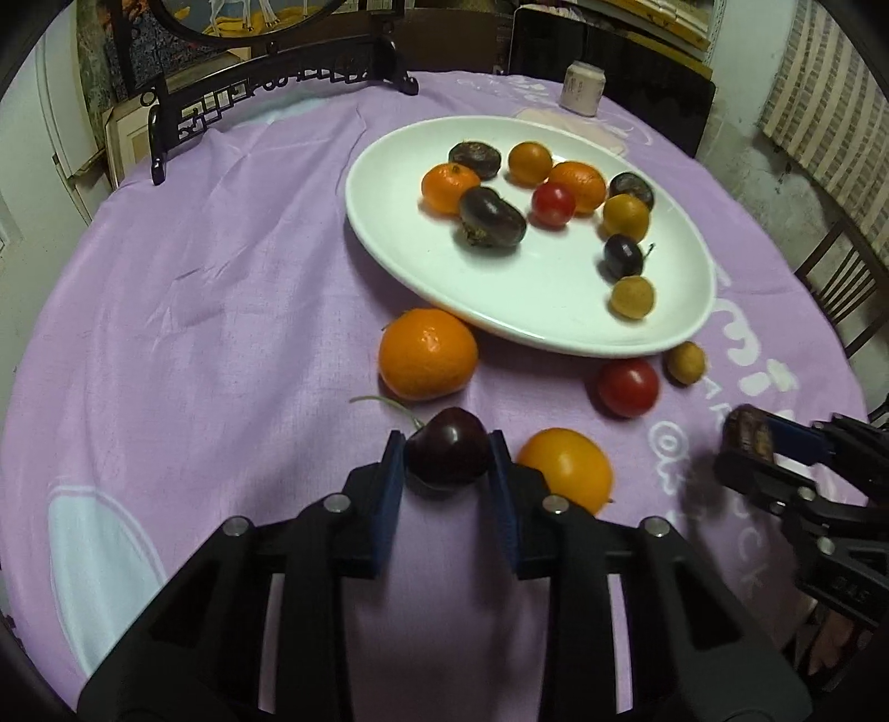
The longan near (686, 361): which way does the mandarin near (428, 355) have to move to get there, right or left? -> right
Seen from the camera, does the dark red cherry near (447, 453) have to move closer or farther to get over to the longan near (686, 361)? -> farther
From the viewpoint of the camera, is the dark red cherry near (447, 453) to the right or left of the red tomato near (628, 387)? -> left
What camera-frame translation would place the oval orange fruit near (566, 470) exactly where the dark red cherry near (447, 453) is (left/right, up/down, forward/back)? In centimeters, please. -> left: 4.1, then up: 0.9, then back: 0.5
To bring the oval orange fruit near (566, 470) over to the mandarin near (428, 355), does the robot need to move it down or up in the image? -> up
